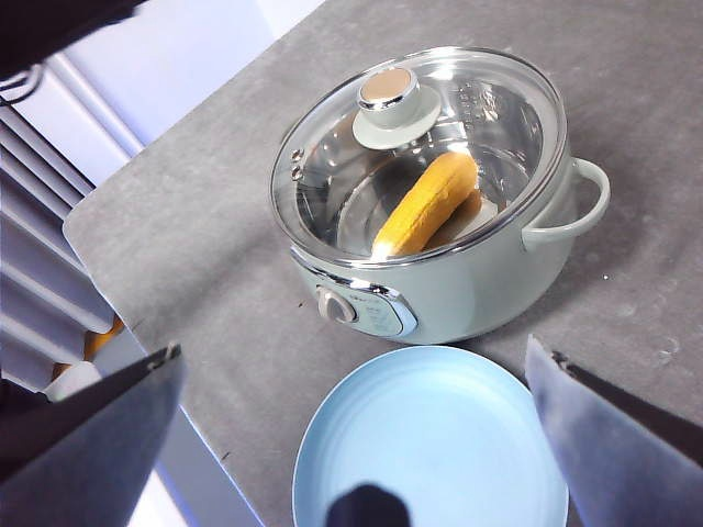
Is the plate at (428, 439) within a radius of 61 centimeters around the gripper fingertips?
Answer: Yes
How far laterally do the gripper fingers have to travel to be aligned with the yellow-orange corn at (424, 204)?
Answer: Right 5.5 centimeters
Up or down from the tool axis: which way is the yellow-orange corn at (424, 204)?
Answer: Down
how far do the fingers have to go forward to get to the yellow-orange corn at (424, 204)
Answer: 29.3 centimeters
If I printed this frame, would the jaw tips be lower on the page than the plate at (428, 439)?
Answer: No
